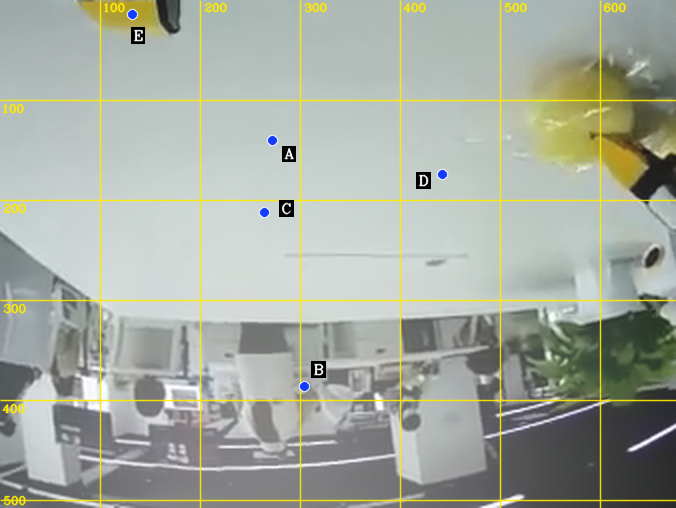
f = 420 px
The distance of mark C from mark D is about 197 mm.
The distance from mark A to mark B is 2721 mm.
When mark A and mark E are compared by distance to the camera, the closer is mark E.
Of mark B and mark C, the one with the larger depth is mark B.
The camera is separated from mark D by 395 mm.
